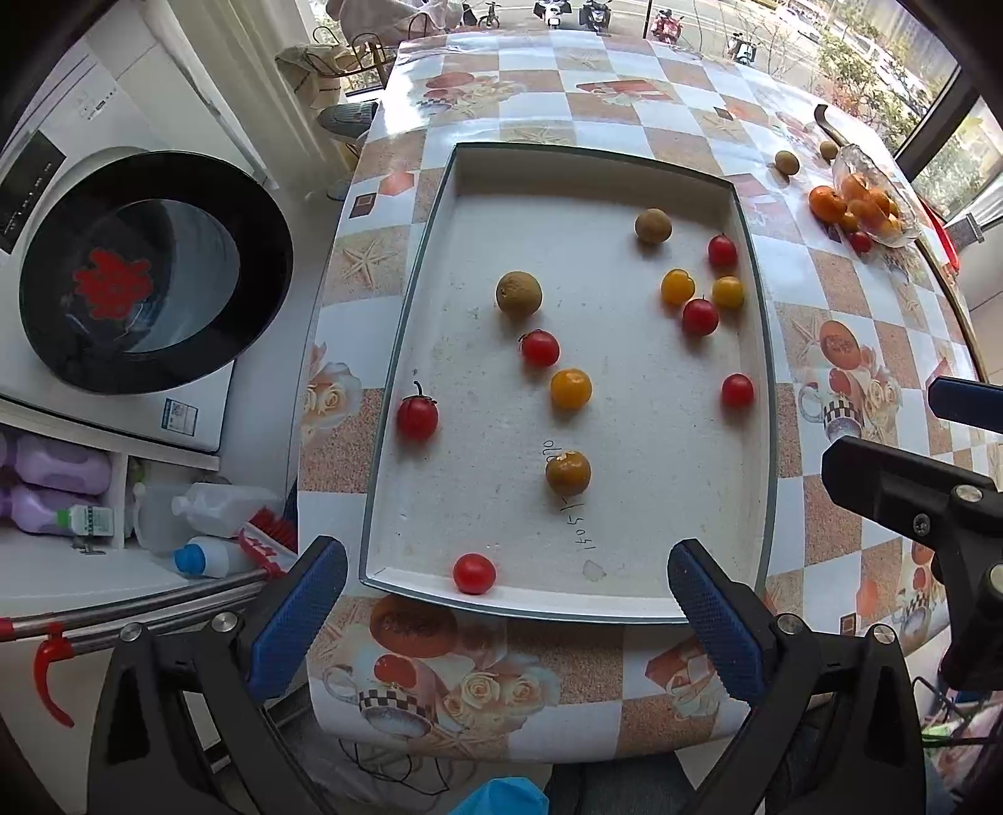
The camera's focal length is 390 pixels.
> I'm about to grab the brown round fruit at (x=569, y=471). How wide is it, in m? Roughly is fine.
0.02 m.
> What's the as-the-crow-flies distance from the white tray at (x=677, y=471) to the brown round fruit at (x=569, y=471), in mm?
68 mm.
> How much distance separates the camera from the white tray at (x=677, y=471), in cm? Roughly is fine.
20 cm.
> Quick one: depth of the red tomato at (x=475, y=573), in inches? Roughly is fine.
7 in.
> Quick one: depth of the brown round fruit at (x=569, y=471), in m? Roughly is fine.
0.19 m.
